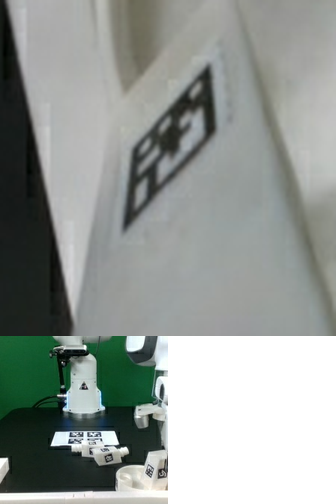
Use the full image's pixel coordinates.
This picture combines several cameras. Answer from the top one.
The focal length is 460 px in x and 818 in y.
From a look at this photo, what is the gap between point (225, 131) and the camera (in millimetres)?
72

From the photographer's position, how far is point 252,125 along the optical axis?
6.7cm

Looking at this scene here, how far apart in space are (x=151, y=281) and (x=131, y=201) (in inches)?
0.81

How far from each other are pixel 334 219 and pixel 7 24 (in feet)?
0.339

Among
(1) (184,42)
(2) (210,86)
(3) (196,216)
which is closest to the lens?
(3) (196,216)

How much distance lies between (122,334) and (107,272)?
1.4 centimetres

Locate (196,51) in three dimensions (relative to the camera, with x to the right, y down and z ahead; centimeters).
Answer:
(0.6, -1.4, 10.2)

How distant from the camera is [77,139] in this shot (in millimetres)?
123

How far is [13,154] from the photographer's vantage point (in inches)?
6.10

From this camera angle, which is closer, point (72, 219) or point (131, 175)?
point (131, 175)

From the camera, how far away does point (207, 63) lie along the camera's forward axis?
0.306 ft

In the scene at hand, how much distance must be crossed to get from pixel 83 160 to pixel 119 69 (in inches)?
0.63

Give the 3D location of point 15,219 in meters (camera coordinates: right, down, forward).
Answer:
(-0.049, 0.010, 0.158)

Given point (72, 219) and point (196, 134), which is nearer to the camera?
point (196, 134)

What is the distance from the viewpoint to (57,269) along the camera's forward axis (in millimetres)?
157

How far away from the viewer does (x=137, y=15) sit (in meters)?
0.134

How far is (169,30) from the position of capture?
0.440 ft

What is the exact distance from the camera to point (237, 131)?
7.0 cm

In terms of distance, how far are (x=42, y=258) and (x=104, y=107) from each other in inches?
2.02

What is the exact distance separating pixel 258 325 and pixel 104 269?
0.030 meters

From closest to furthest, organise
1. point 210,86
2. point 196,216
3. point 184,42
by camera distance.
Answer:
1. point 196,216
2. point 210,86
3. point 184,42

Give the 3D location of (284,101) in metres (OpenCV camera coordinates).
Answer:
(0.033, -0.011, 0.131)

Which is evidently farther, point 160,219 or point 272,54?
point 272,54
